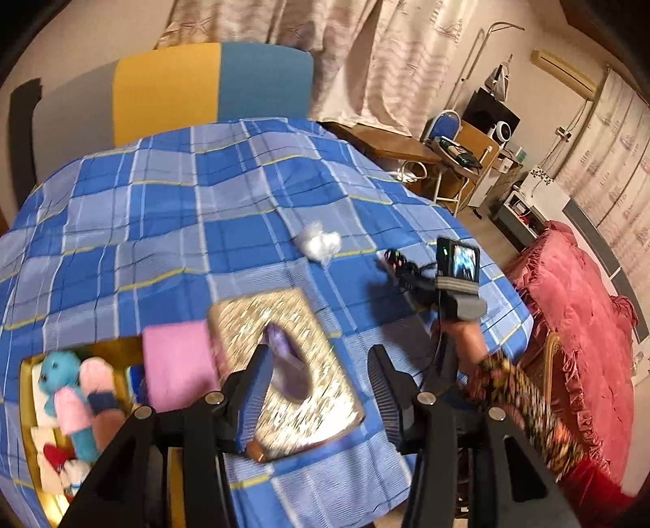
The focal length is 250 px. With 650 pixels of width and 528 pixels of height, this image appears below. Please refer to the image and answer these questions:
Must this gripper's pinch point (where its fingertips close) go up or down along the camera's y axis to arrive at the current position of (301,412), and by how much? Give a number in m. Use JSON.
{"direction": "down", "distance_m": 0.079}

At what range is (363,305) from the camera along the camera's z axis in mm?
432

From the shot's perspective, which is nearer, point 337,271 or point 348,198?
point 337,271

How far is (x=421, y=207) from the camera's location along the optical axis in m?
0.71

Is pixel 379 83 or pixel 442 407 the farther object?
pixel 379 83

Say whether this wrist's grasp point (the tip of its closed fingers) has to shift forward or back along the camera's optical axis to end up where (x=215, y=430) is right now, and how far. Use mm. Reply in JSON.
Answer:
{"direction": "back", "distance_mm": 66}

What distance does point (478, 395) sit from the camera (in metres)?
0.28

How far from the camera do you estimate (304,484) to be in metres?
0.23

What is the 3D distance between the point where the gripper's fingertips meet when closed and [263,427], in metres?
0.11

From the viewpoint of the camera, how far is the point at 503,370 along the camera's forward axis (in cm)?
26.0

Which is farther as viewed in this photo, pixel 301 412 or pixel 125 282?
pixel 125 282

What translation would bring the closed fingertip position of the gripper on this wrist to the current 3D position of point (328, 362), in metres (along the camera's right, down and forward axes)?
(0.009, 0.043, 0.110)

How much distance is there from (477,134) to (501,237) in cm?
110.8

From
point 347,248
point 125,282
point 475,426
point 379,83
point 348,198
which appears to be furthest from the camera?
point 379,83

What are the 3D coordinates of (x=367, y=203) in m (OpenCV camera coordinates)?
(0.121, -0.202, 0.599)

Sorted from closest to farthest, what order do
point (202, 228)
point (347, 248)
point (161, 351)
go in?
point (161, 351)
point (202, 228)
point (347, 248)

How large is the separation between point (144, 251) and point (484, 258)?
34.82 inches

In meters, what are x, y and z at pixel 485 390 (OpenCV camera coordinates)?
(0.233, 0.151, 0.271)

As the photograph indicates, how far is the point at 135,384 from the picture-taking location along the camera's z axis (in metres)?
0.22

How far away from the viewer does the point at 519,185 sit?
1.95 meters

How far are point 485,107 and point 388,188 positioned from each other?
2.00 meters

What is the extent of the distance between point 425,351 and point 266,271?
309 millimetres

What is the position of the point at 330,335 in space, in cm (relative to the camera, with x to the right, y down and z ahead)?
(1.6, 7.8, 37.3)

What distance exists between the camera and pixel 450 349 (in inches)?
13.26

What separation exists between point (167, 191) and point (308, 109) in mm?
701

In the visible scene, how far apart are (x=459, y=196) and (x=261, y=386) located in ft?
7.41

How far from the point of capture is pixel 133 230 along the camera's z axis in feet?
1.36
